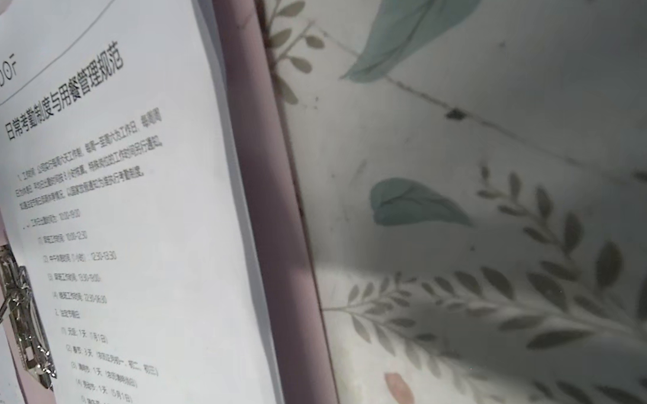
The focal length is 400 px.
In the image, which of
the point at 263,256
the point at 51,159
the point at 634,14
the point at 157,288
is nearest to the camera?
the point at 634,14

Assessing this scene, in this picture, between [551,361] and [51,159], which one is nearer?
[551,361]

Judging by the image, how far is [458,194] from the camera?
93 millimetres

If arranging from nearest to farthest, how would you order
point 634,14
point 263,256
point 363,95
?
point 634,14
point 363,95
point 263,256

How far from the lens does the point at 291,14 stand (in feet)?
0.336

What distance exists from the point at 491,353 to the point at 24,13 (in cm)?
20.6

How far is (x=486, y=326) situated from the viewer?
9.6 centimetres

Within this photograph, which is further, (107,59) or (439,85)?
(107,59)

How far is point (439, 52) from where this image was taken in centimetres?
8.9

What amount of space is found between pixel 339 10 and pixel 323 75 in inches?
0.56

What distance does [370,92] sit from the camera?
97 mm

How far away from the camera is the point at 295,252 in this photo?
11.7 cm

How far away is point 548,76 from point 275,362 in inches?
3.87

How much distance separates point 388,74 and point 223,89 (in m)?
0.045

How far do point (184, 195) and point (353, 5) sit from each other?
2.92 inches

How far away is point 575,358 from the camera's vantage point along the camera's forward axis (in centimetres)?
8.9

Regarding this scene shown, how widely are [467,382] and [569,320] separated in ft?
0.086

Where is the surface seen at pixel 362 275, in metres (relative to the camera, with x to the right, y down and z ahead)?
(0.009, 0.018, 0.109)

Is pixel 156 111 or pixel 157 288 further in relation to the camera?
pixel 157 288

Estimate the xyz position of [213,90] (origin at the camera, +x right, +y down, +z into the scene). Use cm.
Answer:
(-3.2, -3.0, 11.2)

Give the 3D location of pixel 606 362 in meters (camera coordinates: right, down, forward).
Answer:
(0.053, 0.029, 0.087)

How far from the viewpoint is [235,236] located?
4.74 inches

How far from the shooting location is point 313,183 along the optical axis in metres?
0.110
